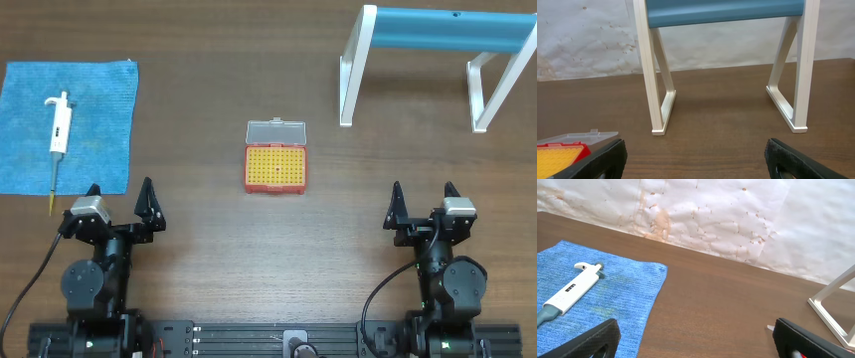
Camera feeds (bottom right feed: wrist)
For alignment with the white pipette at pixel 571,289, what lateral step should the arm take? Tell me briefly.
22.3 centimeters to the left, approximately.

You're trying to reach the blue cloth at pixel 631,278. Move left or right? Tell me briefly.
The blue cloth at pixel 631,278? left.

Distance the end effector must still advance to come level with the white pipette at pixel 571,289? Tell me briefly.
Close to 15.0 centimeters.

